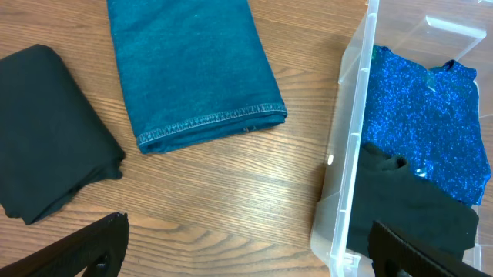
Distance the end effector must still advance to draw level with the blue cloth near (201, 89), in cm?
26.9 cm along the approach axis.
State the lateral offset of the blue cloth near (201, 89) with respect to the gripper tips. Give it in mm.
63 mm left or so.
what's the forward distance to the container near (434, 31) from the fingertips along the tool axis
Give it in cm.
Looks like 32.3 cm.
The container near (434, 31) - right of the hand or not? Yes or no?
yes
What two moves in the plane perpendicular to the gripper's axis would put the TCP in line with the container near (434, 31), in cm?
Go 27.2 cm right and 5.4 cm up.
